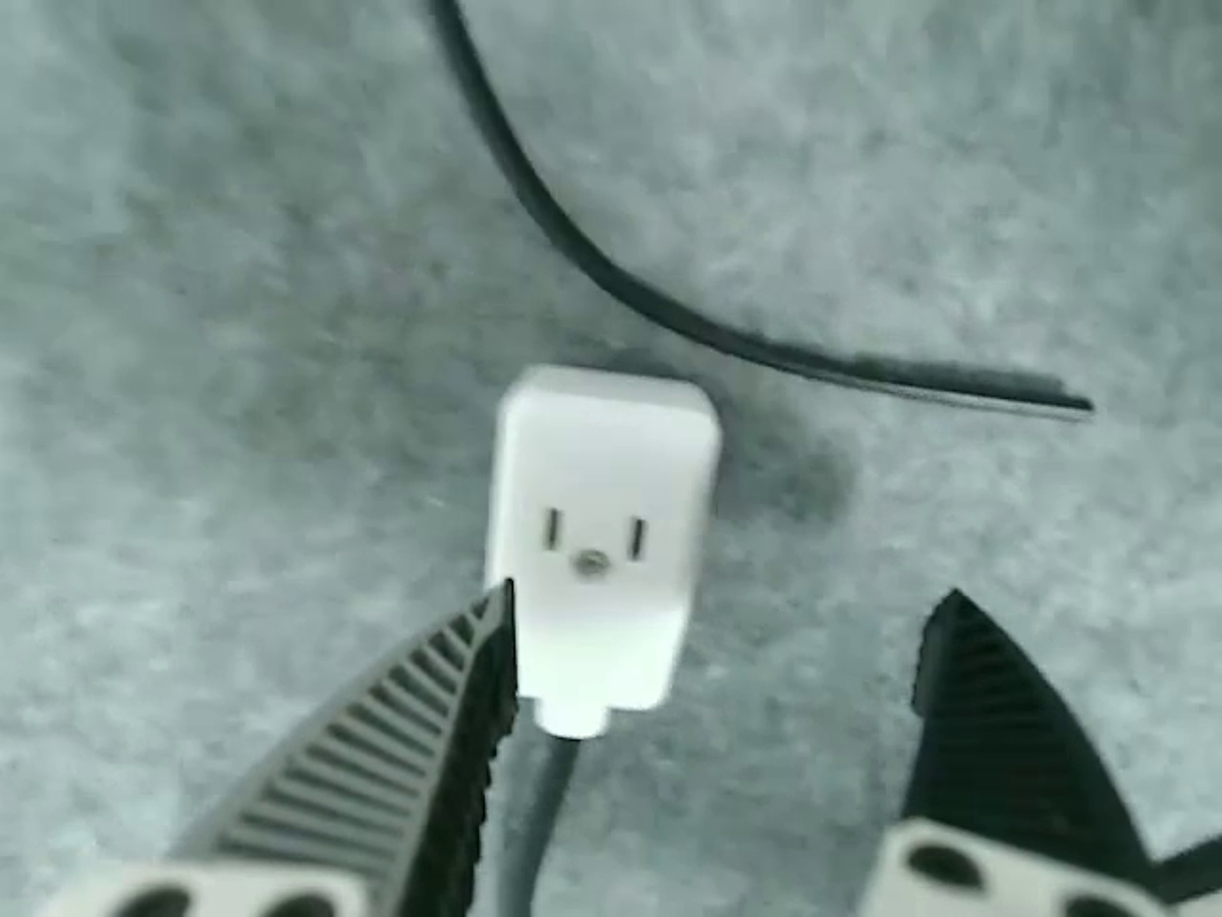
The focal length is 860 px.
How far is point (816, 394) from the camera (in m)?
0.14
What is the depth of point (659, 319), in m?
0.13
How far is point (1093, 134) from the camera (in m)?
0.12
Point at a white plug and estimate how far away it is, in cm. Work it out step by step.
Position in the image: (604, 469)
Edge pixels: (489, 542), (697, 568)
Span in the image = √((697 - 489)² + (568 - 542)²) = 210 px
Physical span ≈ 3.2 cm
Depth = focal length · physical span / span in the image = 860 · 3.2 / 210 = 13.1 cm
